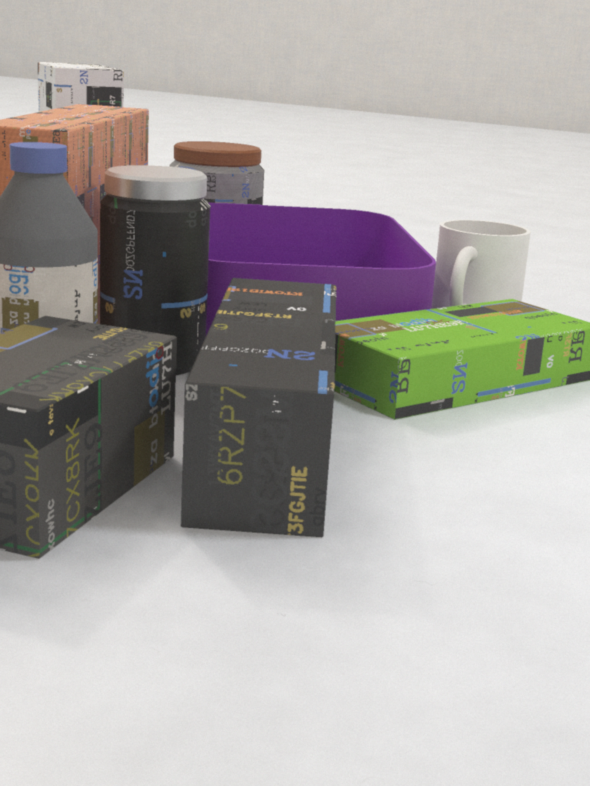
The camera's distance to the jar seen at (156, 254) comes out to 66 centimetres.
The camera's distance to the box seen at (261, 411) comes out to 47 centimetres.
Looking at the point at (207, 168) and the mug seen at (479, 262), the one further back is the point at (207, 168).
The distance between the lens and the point at (88, 47) is 376 centimetres.
Relative to the camera, the point at (33, 738) sits at a depth of 34 centimetres.
The point at (299, 506) is at a depth of 48 centimetres.
The photo places the point at (152, 651) at a depth of 39 centimetres.
In camera coordinates, the point at (133, 459) has a depth of 52 centimetres.
